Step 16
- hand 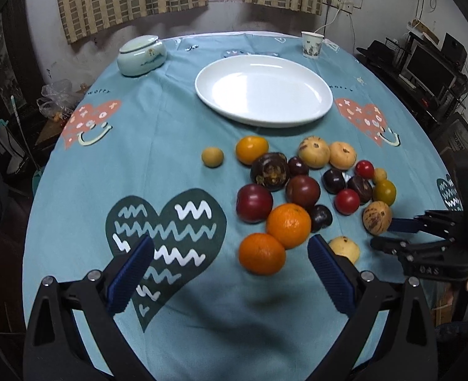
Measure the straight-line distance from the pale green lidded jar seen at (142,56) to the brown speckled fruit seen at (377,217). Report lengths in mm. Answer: 548mm
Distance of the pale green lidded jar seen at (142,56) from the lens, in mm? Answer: 332mm
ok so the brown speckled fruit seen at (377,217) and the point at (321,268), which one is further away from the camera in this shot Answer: the brown speckled fruit seen at (377,217)
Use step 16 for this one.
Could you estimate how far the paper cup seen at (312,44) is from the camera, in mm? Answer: 412mm
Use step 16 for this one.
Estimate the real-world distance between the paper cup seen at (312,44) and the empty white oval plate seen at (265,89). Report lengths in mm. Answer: 306mm
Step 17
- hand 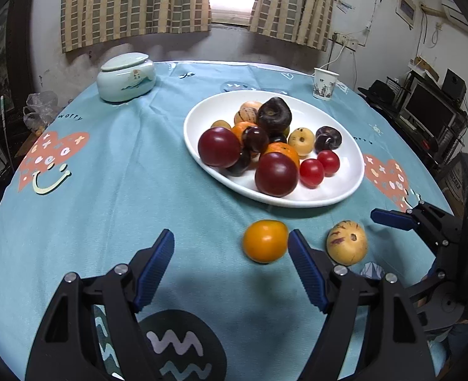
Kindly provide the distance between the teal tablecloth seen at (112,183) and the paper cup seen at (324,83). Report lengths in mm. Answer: 517mm
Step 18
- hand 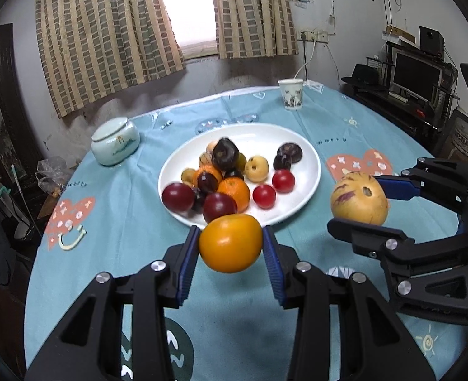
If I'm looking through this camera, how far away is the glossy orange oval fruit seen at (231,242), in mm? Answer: 101mm
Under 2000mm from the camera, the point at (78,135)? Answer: yes
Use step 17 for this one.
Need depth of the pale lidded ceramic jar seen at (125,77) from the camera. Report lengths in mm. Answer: 273mm
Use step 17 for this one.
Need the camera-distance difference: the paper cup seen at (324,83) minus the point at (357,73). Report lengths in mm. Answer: -550mm
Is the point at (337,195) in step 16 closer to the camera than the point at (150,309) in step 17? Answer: no
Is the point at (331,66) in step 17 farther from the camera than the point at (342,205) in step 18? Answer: yes
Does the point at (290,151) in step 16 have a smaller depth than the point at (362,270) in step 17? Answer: no
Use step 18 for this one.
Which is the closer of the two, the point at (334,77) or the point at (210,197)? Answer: the point at (210,197)
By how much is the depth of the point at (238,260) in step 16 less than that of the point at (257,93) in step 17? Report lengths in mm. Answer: 149mm
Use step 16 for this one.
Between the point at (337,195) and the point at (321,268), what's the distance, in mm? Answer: 149mm
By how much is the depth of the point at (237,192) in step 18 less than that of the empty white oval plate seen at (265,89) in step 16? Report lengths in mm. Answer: 93mm
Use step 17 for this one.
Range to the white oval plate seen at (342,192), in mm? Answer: 187mm
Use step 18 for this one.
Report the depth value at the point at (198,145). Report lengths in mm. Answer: 366mm
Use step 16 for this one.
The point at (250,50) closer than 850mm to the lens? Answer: yes
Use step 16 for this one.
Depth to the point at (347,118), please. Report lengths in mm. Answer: 308mm
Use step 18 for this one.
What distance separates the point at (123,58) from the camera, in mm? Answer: 698mm
